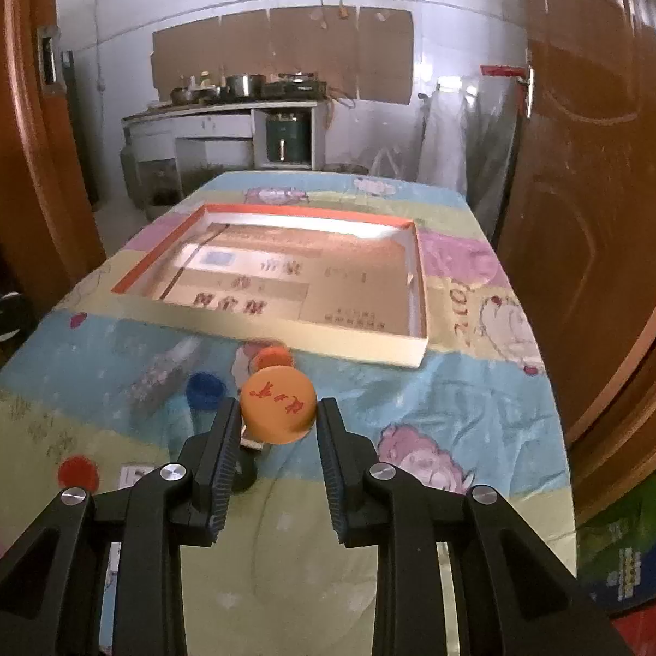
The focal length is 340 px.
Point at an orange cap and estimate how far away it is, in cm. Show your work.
Pixel: (279, 404)
Endpoints: (278, 367), (278, 444)
Size in pixels = 444 − 367 = 77 px
Actual size ≈ 2.9 cm
Depth = focal length × actual size / size in pixels = 340 × 2.9 / 77 = 12.8 cm
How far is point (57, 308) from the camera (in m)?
0.344
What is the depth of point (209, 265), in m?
0.383
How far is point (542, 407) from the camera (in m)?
0.215
